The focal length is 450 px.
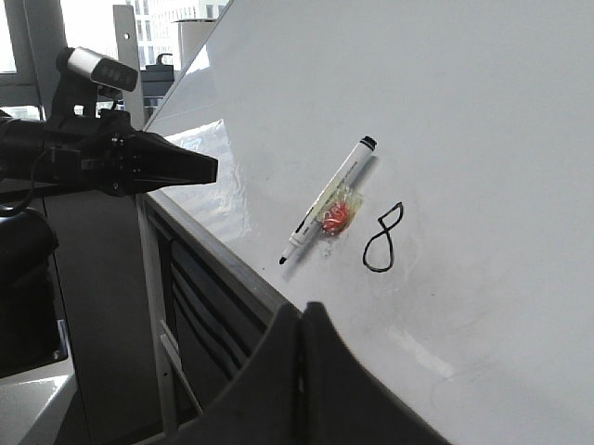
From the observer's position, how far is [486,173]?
327 mm

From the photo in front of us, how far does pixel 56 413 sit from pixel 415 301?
0.386 meters

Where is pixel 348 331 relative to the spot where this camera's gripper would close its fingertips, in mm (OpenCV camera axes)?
(36, 59, 230)

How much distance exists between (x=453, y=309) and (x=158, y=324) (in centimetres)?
98.4

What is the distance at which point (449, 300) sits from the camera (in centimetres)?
30.2

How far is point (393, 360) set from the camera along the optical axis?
30.9cm

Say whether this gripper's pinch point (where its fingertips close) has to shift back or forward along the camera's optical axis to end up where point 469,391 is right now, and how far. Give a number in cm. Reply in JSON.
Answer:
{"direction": "forward", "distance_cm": 14.9}

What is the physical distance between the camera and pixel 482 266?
0.297m

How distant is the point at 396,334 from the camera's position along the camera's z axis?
0.317 metres

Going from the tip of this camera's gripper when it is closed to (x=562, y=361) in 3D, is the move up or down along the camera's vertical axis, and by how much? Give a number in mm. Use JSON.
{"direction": "down", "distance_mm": 46}

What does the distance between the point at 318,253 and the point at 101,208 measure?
0.766m

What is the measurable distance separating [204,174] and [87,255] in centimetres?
78.4

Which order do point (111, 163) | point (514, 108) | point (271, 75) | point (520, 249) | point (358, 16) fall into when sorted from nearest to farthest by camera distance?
point (520, 249) → point (514, 108) → point (111, 163) → point (358, 16) → point (271, 75)

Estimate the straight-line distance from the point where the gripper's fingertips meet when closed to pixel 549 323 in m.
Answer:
0.196

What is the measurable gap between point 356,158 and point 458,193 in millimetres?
106

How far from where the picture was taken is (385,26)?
1.604 feet

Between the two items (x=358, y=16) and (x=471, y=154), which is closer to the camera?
(x=471, y=154)

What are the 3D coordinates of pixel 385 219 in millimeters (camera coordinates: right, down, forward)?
(70, 5, 373)

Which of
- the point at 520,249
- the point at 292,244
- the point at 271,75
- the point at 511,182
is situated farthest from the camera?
the point at 271,75

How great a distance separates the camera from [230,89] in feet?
2.346

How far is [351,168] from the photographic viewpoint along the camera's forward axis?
41.4cm

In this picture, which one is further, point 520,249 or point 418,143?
point 418,143

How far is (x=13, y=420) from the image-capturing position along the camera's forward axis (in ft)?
1.451

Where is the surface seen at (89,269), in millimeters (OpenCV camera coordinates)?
(-487, 130, 1056)

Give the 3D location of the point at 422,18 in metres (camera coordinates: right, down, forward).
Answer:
(0.120, -0.191, 0.449)

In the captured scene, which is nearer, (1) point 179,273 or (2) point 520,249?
(2) point 520,249

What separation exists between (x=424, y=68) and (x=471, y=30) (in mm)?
49
